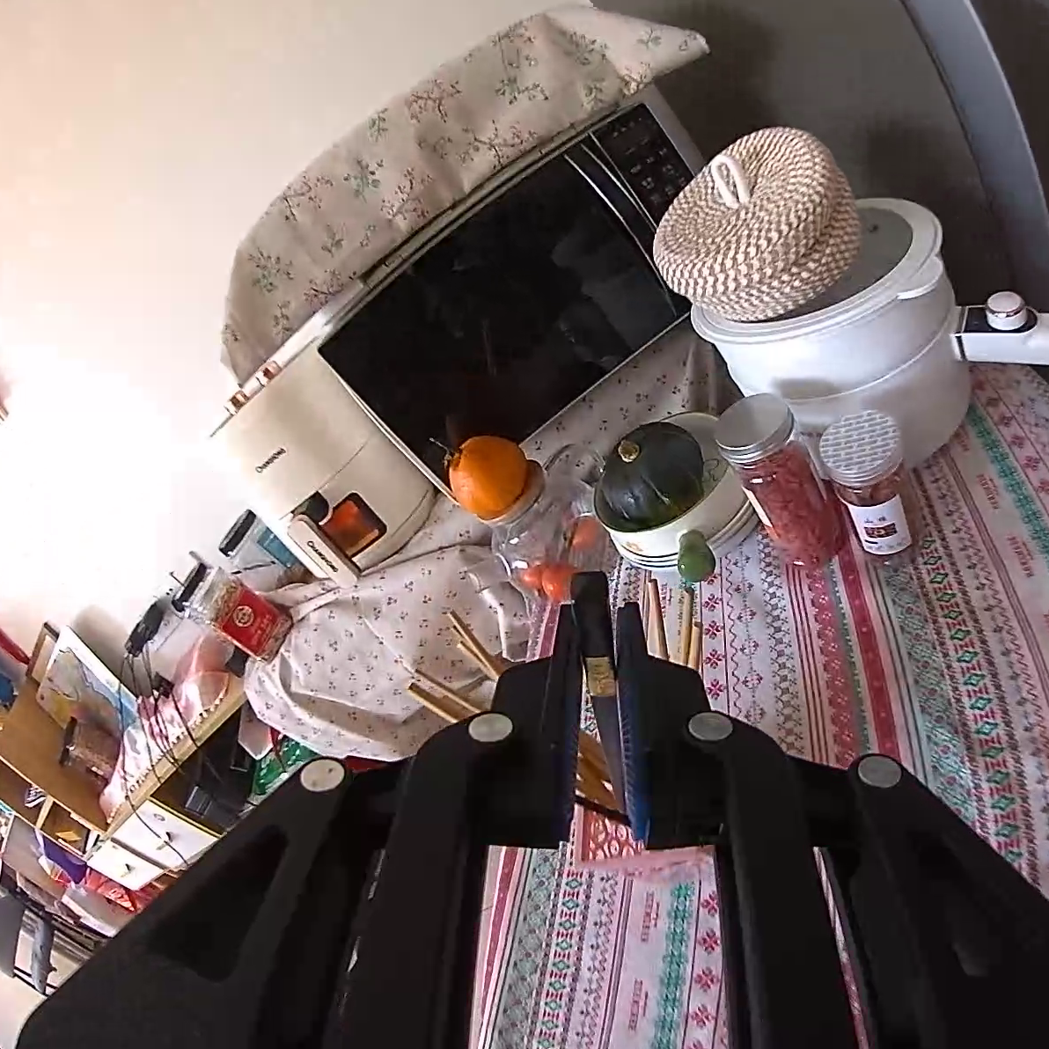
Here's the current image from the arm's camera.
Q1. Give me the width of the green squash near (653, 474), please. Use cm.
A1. 10.6 cm

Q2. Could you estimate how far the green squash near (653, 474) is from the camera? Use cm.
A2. 50.0 cm

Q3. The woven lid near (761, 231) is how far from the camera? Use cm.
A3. 32.8 cm

